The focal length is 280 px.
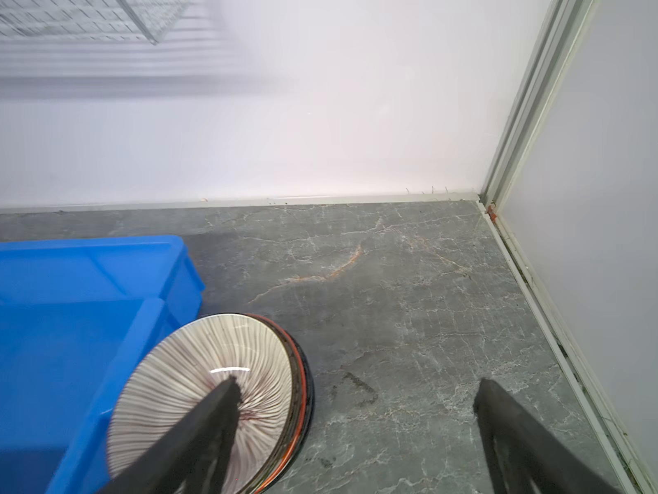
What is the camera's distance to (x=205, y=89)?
423 mm

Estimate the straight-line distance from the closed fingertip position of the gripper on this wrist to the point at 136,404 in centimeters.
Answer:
17.7

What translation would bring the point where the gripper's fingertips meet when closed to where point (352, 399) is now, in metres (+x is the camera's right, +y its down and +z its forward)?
(0.017, 0.102, 0.199)

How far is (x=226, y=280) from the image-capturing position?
408 mm

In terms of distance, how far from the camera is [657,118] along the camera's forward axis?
0.229 metres

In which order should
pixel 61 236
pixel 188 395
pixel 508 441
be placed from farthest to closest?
pixel 61 236
pixel 188 395
pixel 508 441

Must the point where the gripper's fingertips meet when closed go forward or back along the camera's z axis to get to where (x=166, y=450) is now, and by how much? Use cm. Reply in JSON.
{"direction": "back", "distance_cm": 2.7}

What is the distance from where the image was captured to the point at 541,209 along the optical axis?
0.378 meters

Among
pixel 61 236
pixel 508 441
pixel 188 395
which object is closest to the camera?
pixel 508 441

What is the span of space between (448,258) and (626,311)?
19.8 centimetres

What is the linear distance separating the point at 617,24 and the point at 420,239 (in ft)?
1.037

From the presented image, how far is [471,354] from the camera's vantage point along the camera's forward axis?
1.019 ft

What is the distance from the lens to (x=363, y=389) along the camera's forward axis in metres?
0.300

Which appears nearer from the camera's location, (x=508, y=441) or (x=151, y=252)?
(x=508, y=441)

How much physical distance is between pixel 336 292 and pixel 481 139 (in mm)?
349

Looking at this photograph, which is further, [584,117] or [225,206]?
[225,206]

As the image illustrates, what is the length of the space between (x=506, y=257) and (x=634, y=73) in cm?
23.9

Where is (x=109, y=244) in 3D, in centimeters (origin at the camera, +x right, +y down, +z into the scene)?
(-23.5, -0.3, 32.6)

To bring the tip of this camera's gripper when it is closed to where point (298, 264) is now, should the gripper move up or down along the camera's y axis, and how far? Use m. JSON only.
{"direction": "up", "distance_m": 0.025}

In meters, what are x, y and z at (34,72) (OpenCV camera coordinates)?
(-0.404, -0.227, 0.422)

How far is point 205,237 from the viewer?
0.469m

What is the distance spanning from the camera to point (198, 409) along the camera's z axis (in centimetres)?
8.1

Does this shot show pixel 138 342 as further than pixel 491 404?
Yes

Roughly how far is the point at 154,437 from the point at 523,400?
328 mm

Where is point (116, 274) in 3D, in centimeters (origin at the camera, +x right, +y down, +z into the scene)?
(-24.9, 2.9, 35.8)

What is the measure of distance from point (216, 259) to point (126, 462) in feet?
0.916

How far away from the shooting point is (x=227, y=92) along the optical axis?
424mm
